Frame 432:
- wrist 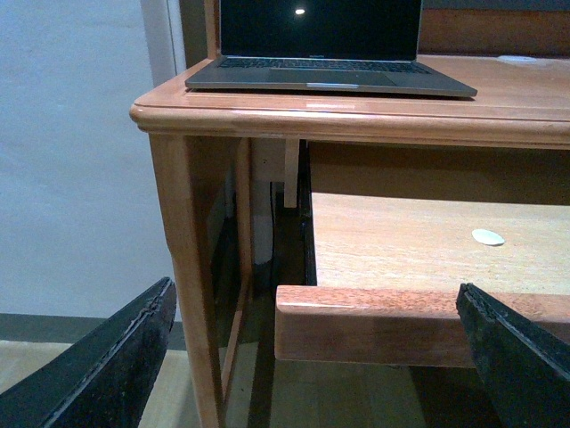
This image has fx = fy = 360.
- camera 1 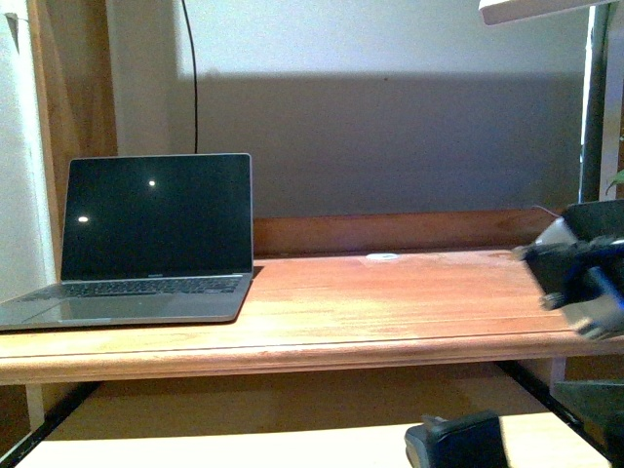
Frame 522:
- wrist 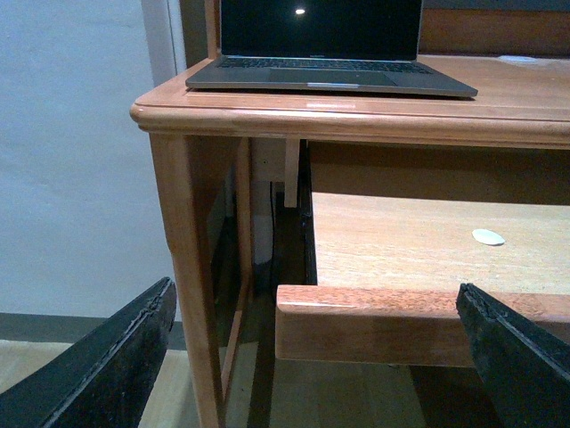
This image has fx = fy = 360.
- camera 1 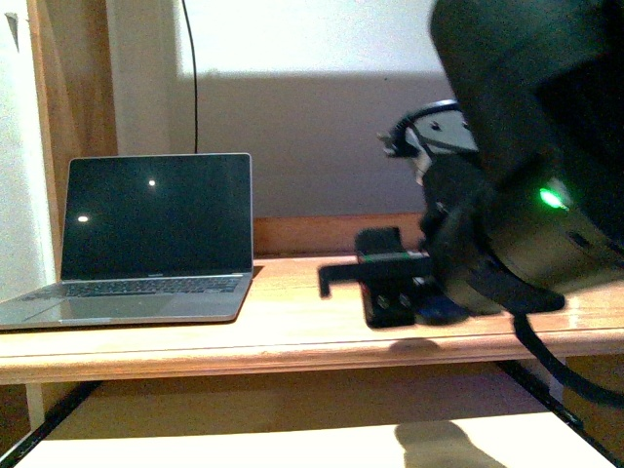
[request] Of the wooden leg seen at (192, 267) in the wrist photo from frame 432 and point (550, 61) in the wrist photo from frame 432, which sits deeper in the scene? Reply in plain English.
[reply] Probably point (550, 61) in the wrist photo from frame 432.
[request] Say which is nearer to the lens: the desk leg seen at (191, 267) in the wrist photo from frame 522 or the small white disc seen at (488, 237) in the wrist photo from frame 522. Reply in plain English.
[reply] the small white disc
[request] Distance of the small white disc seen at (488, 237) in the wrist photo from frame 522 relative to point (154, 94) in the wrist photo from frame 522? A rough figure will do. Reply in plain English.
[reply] Close to 33 cm.
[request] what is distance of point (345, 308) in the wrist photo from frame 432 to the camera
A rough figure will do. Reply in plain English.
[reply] It's 19 cm away.
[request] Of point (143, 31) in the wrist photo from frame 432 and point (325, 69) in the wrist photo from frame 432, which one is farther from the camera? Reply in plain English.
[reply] Farther: point (143, 31) in the wrist photo from frame 432
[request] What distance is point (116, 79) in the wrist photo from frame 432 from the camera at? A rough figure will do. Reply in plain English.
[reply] 58 cm, roughly.
